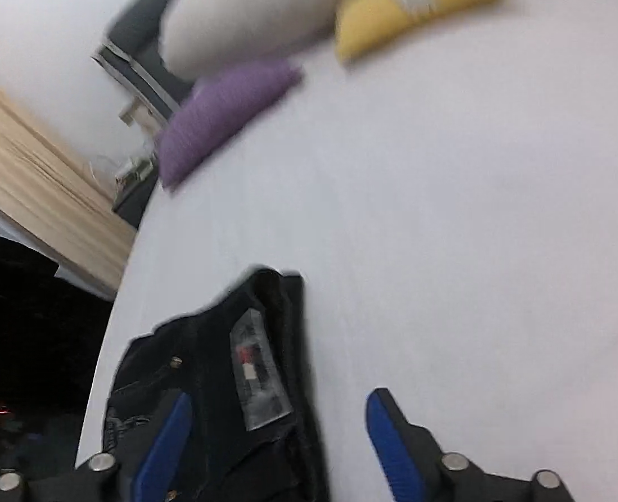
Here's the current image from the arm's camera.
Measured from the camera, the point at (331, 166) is 49.0 cm away.
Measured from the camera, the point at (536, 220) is 24.4 cm away.
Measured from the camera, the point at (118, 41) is 156.3 cm away.
